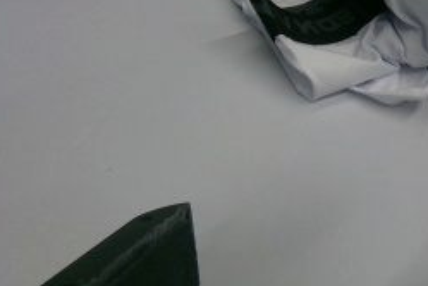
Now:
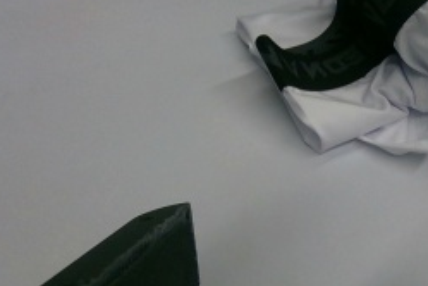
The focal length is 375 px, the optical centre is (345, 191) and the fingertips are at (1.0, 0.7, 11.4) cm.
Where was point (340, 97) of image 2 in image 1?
[332, 50]
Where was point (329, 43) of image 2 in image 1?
[321, 6]
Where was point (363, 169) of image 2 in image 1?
[356, 119]
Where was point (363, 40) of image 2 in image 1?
[354, 1]
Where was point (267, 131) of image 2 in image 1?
[260, 82]
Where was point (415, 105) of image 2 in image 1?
[405, 59]
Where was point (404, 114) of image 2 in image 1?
[396, 69]
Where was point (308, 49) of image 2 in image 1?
[301, 9]
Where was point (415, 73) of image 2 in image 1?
[405, 26]
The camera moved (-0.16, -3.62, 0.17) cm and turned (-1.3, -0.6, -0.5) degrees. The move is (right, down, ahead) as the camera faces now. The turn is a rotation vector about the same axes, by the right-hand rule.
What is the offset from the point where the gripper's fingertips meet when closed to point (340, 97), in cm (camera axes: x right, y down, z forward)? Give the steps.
In image 1: (332, 50)
Lens distortion: small
With the camera's turn undone = (332, 50) rotated by (1.3, 0.6, 0.5) degrees = (337, 40)
Shift in y = 40 - 97 = -57 px
Pixels from centre = 40 - 191 = -151 px
Depth = (focal length · move down - pixels from centre · move ahead) / shift = (375 · (-3.62) - (-151) · 0.17) / (-57) = (-1357.5 - (-25.67)) / (-57) = -1331.83 / (-57) = 23.4 cm
Right of the camera = (x - centre x) · depth / focal length = (340 - 345) · 23.4 / 375 = -0.3 cm
Down from the camera = (y - centre y) · depth / focal length = (97 - 191) · 23.4 / 375 = -5.9 cm
From the fingertips = (right, down, depth) - fingertips = (-0.3, -5.9, 23.4) - (1.0, 0.7, 11.4) = (-1.3, -6.6, 12.0) cm
Between the fingers? no
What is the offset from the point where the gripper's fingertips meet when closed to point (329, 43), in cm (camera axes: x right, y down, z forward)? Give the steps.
In image 1: (321, 6)
Lens distortion: small
With the camera's turn undone = (321, 6) rotated by (1.3, 0.6, 0.5) degrees = (326, -5)
Shift in y = -5 - 43 = -48 px
Pixels from centre = -5 - 191 = -196 px
Depth = (focal length · move down - pixels from centre · move ahead) / shift = (375 · (-3.62) - (-196) · 0.17) / (-48) = (-1357.5 - (-33.32)) / (-48) = -1324.18 / (-48) = 27.6 cm
Right of the camera = (x - centre x) · depth / focal length = (329 - 345) · 27.6 / 375 = -1.2 cm
Down from the camera = (y - centre y) · depth / focal length = (43 - 191) · 27.6 / 375 = -10.9 cm
From the fingertips = (right, down, depth) - fingertips = (-1.2, -10.9, 27.6) - (1.0, 0.7, 11.4) = (-2.2, -11.6, 16.2) cm
Between the fingers? no
